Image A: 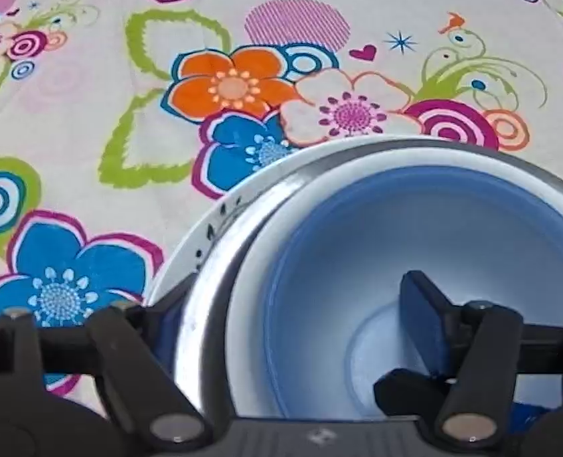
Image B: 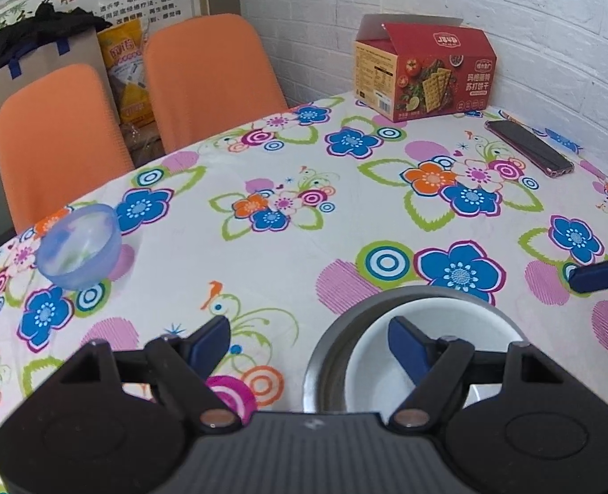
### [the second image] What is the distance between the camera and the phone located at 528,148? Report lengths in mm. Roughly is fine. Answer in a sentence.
The phone located at 528,148 sits 406 mm from the camera.

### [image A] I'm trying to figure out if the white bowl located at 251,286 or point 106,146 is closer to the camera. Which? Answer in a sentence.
Looking at the white bowl located at 251,286 and point 106,146, the camera sits closer to the white bowl located at 251,286.

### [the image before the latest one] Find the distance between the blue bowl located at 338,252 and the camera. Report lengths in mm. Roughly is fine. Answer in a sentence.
The camera depth at the blue bowl located at 338,252 is 142 mm.

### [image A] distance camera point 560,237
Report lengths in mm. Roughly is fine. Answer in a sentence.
The depth of point 560,237 is 132 mm.

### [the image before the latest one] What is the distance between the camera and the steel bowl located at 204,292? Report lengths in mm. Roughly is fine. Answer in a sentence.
The distance between the lens and the steel bowl located at 204,292 is 119 mm.

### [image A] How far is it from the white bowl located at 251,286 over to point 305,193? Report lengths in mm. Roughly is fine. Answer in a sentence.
The Euclidean distance from the white bowl located at 251,286 to point 305,193 measures 31 mm.

